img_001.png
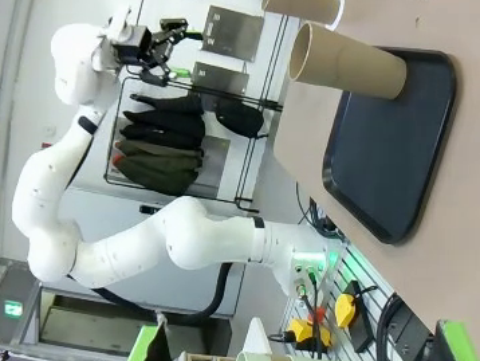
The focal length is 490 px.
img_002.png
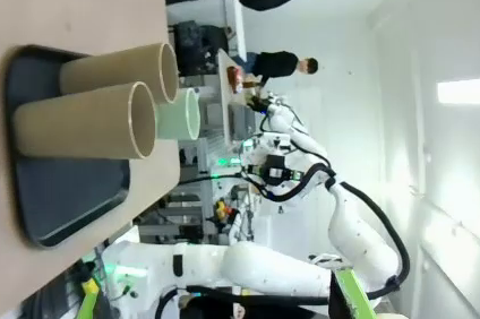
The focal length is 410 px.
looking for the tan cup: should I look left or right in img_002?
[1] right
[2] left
2
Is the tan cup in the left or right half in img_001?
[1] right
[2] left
1
